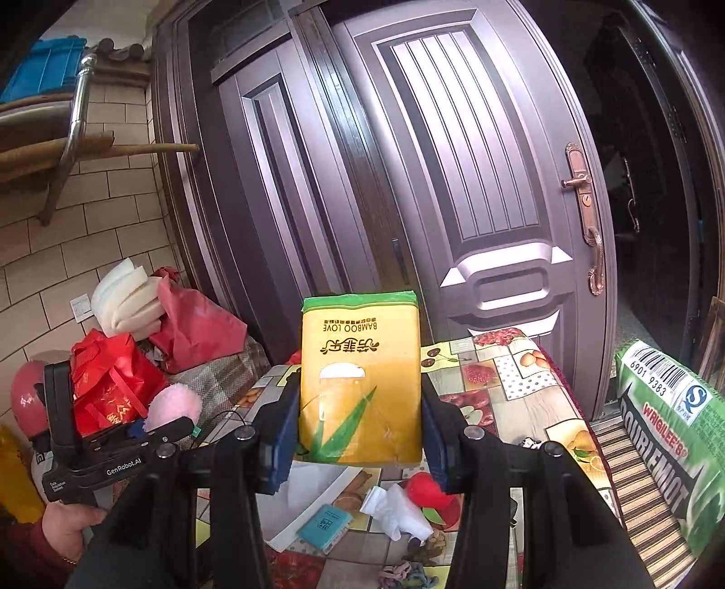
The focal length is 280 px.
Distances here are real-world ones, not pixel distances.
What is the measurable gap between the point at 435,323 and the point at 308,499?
78.8 centimetres

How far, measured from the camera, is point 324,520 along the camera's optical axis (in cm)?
31.8

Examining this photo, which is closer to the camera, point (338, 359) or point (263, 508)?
point (338, 359)

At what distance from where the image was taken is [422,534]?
257 mm

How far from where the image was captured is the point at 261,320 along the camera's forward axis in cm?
105.5

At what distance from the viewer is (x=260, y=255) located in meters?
1.107

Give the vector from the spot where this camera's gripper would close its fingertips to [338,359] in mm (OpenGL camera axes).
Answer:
(-9, 17, 25)

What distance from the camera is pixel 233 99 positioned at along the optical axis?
90.5 centimetres

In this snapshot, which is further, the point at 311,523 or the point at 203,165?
the point at 203,165

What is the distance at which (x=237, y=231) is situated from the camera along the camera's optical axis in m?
0.995

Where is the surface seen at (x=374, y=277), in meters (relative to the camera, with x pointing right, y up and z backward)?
(0.053, 0.107, -1.001)

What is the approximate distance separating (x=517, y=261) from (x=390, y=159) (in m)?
0.561

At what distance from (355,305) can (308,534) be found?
0.384 m

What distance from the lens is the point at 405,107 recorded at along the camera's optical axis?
30.63 inches

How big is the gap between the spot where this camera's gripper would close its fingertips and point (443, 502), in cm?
30.1

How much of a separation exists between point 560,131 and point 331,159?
842mm

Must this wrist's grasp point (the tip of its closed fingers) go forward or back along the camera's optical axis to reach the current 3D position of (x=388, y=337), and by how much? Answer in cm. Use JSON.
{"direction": "back", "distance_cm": 2.5}

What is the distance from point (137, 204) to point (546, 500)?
142.2 centimetres

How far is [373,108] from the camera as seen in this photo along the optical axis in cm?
79.9

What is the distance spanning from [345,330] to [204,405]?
85.2 cm

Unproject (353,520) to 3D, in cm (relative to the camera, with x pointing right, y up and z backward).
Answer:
(-0.9, -32.7, -33.5)

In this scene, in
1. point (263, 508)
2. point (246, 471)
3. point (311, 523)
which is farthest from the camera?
point (263, 508)

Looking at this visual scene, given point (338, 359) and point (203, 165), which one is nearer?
point (338, 359)

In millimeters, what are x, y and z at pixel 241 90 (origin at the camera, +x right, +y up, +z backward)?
(-523, 961, -881)

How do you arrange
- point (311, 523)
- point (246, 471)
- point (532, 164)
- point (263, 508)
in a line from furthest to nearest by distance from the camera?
1. point (532, 164)
2. point (263, 508)
3. point (311, 523)
4. point (246, 471)

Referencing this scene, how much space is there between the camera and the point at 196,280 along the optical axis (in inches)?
39.79

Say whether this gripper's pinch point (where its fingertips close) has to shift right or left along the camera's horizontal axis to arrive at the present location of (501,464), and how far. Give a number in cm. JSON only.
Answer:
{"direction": "right", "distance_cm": 3.7}
